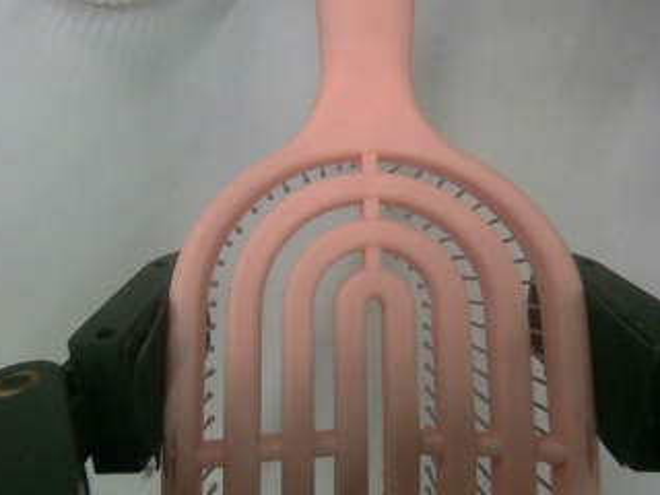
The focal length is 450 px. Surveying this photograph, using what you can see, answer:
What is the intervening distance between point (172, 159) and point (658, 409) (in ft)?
0.650

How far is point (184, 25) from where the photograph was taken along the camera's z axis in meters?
0.224

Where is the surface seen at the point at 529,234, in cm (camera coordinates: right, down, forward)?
(3.3, -0.2, 7.5)

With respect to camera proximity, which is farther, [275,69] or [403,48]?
[275,69]

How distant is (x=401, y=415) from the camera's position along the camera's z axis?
0.221 feet

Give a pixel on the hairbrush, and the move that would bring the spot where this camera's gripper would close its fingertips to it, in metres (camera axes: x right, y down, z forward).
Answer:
(370,258), offset (-0.002, -0.006, -0.041)

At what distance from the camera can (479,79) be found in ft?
0.737

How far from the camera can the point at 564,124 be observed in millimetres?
221

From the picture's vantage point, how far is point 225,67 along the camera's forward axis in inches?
8.65

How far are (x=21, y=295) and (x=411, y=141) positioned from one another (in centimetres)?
18.8

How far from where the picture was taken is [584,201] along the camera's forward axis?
212mm

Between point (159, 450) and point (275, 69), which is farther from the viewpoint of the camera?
point (275, 69)

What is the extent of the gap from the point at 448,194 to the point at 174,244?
5.94 inches

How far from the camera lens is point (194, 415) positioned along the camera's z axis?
2.76 inches

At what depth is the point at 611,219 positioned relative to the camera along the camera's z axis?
21.1cm

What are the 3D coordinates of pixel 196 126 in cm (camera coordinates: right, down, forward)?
(-6.3, -5.7, 21.2)

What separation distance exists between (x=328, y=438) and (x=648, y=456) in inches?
1.81
